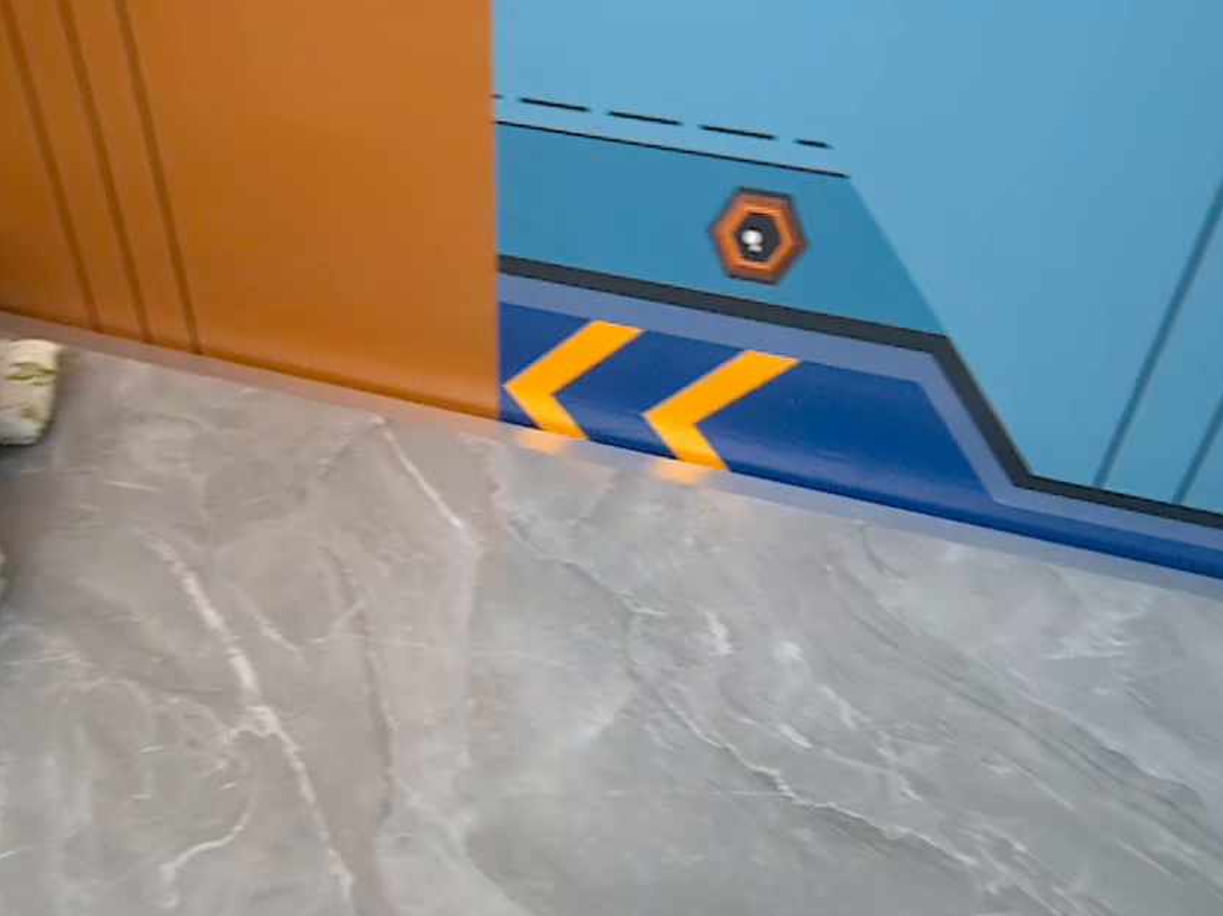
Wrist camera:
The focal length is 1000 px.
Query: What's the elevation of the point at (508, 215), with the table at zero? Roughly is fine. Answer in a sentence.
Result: Its height is 4 inches.
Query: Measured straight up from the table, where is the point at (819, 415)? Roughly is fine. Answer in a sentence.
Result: Its height is 1 inch.
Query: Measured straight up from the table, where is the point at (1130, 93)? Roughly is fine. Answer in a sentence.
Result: It's 7 inches up.
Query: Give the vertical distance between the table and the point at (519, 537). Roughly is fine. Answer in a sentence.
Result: Its height is 0 inches.
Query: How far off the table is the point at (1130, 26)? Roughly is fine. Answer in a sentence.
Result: Its height is 8 inches.
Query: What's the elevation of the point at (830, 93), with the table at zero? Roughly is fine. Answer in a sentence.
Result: It's 7 inches up.
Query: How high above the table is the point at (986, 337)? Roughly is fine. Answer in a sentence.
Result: Its height is 3 inches.
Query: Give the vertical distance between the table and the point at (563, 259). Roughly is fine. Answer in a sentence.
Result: Its height is 3 inches.
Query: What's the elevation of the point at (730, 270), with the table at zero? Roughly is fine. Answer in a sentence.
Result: Its height is 4 inches.
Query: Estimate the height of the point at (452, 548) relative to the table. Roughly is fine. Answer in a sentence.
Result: It's 0 inches up.
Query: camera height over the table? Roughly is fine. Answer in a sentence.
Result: It's 12 inches up.
